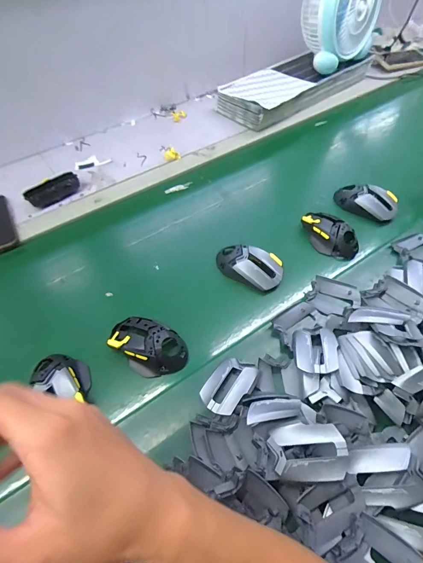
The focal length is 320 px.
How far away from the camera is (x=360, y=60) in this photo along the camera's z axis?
2.838 ft

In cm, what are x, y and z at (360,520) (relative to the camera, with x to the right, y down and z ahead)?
(15.6, 25.1, 33.2)

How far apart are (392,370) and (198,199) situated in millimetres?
519

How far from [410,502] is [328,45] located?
92.0 centimetres

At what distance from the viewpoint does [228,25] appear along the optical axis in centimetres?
83.8

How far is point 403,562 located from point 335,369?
0.637ft

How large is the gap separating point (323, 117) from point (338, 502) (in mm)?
901

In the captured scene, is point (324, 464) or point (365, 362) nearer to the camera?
point (324, 464)

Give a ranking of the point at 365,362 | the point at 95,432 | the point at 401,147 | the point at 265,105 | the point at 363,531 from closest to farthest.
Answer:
the point at 95,432 → the point at 363,531 → the point at 365,362 → the point at 265,105 → the point at 401,147

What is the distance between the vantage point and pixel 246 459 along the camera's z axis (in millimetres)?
376

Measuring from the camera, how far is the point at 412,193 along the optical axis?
49.64 inches

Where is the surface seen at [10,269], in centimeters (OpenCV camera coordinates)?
(-39.4, -2.3, 62.1)

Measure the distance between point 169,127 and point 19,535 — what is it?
845mm

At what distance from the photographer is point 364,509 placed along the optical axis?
34.0 centimetres

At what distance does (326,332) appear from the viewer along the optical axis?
0.454 meters

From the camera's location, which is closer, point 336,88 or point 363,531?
point 363,531

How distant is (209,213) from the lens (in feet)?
2.581

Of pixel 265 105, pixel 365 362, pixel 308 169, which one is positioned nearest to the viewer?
pixel 365 362

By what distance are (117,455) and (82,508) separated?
0.029 meters

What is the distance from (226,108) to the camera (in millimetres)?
827

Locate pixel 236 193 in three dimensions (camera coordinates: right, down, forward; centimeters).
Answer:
(6.2, -22.4, 80.6)

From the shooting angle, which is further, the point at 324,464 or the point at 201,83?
the point at 201,83

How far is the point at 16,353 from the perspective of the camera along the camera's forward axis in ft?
2.696
